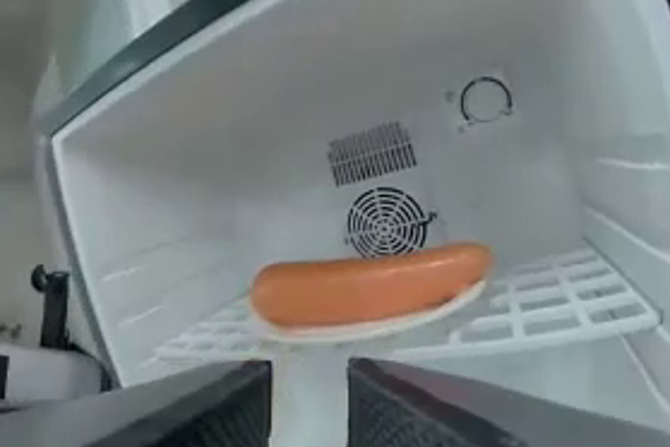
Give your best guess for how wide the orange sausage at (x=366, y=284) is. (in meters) 0.038 meters
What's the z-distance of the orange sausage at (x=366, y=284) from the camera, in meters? 0.222 meters
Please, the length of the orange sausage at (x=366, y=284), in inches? 6.3 inches
